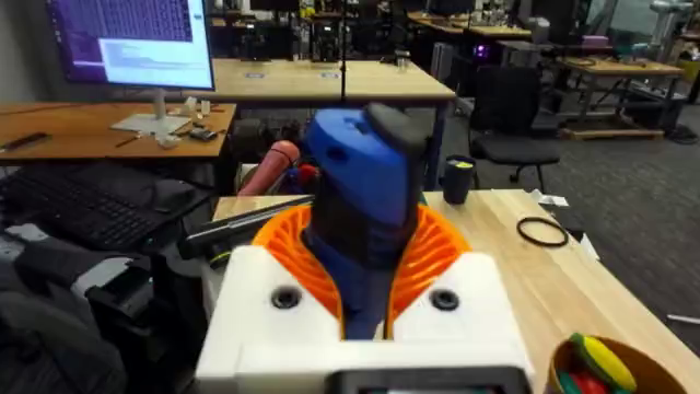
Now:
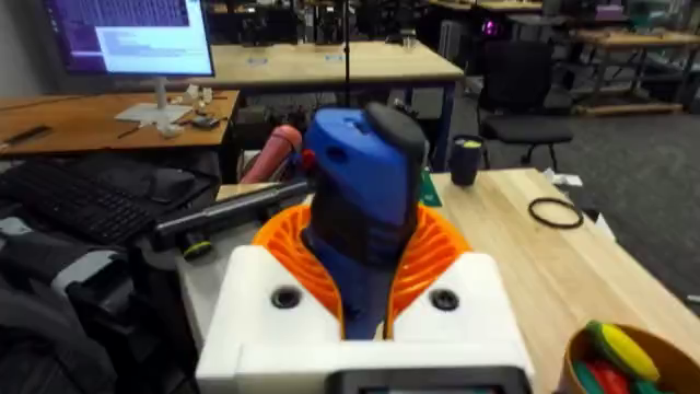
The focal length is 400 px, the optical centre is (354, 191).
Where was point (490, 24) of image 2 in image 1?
[481, 48]
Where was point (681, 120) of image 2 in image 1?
[663, 146]
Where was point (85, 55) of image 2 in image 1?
[87, 65]
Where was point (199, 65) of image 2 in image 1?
[200, 78]
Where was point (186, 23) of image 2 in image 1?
[189, 37]
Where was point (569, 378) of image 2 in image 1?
[554, 386]
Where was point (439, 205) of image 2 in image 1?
hidden
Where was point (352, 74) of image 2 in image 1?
[348, 92]
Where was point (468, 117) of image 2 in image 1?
[459, 137]
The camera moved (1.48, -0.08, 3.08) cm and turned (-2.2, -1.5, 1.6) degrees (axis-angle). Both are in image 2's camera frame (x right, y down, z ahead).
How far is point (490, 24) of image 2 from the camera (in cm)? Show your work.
Match in image 1: (481, 48)
Lens distortion: small
Corrected for the turn = (481, 48) rotated by (2.2, 1.5, -1.6) degrees = (490, 25)
Parallax in y = 25 − 24 = 1 px, too small to triangulate
Depth by eye ≈ 396.1 cm
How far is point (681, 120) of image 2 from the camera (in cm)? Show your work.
Match in image 1: (663, 146)
Lens distortion: small
Corrected for the turn = (663, 146) rotated by (2.2, 1.5, -1.6) degrees = (680, 120)
Parallax in x = 680 − 681 = -1 px, too small to triangulate
Depth by eye ≈ 368.0 cm
